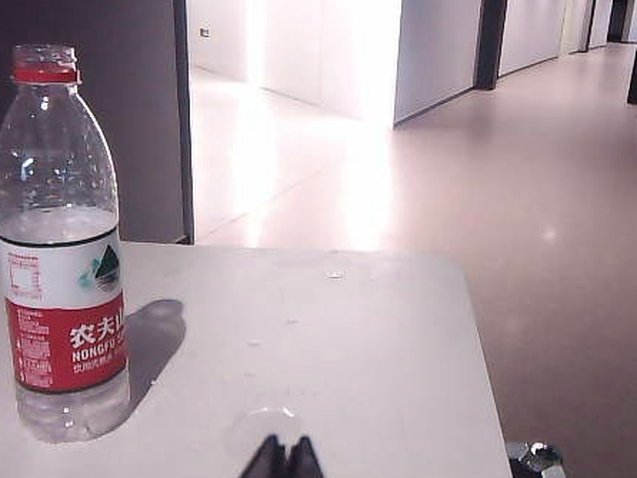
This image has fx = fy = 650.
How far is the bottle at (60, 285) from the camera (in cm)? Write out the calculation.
Physical size ≈ 22.8 cm
Opposite edges: (43, 45), (71, 439)
Size in the image = √((71 − 43)² + (439 − 45)²) = 395 px
Depth = focal length × physical size / size in the image = 650 × 22.8 / 395 = 37.5 cm
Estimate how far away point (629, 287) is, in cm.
259.8
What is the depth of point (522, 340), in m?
2.148
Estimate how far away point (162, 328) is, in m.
0.531
